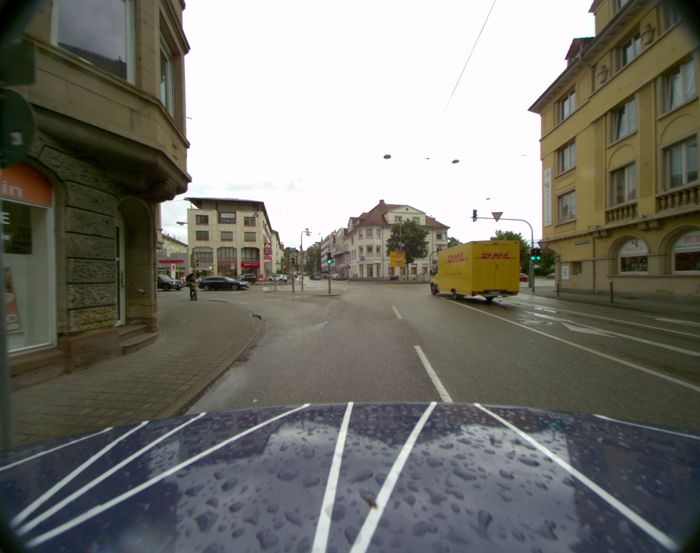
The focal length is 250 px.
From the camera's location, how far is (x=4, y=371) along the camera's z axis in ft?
10.4

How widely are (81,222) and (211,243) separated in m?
49.3

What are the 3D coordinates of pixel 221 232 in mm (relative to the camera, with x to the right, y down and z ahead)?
(-25197, -8981, 47649)

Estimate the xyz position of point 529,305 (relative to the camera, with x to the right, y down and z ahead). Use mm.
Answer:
(7891, 1166, 10857)

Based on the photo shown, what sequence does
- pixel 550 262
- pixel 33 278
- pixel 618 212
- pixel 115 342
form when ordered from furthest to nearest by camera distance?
1. pixel 550 262
2. pixel 618 212
3. pixel 115 342
4. pixel 33 278

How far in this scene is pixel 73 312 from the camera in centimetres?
370

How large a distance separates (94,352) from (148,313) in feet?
5.55

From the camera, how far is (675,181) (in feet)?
34.2

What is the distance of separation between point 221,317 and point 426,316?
7878 mm

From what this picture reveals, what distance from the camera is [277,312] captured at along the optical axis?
11.0 m

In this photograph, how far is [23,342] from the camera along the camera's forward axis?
3.64m

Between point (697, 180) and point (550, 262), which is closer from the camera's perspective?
point (697, 180)

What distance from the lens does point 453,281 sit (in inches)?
512

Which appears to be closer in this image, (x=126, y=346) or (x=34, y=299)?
(x=34, y=299)

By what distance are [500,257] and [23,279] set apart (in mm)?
13123

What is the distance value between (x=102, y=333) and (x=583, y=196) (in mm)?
21765

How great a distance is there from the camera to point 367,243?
47.9m

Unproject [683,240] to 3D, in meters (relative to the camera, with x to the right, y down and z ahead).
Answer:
(13.87, -1.63, 10.26)

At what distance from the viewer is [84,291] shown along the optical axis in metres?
3.83

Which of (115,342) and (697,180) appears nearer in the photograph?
(115,342)

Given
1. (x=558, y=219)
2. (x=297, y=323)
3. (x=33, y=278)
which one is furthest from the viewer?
(x=558, y=219)

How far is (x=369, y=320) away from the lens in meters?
8.30

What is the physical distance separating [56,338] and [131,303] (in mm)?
1902
